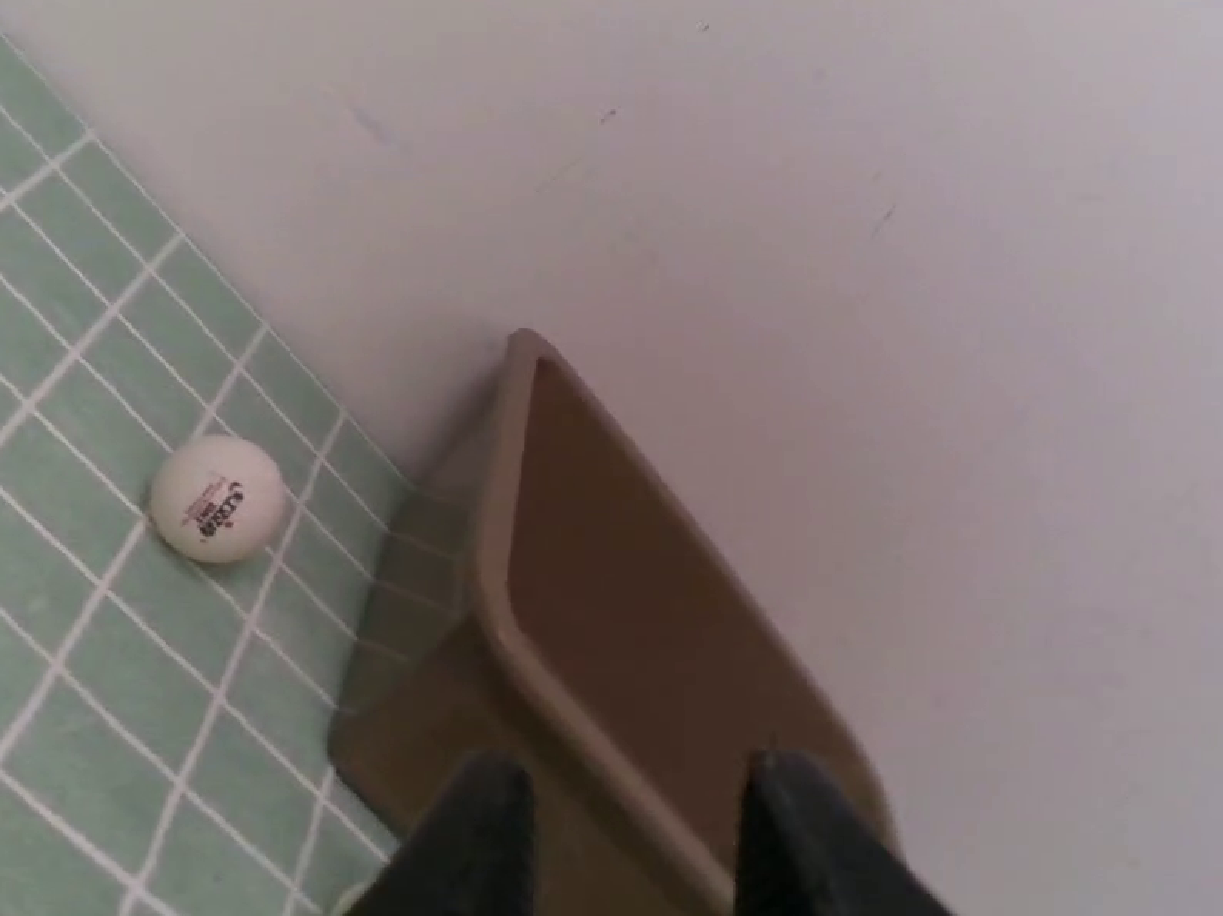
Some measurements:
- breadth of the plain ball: 4 cm
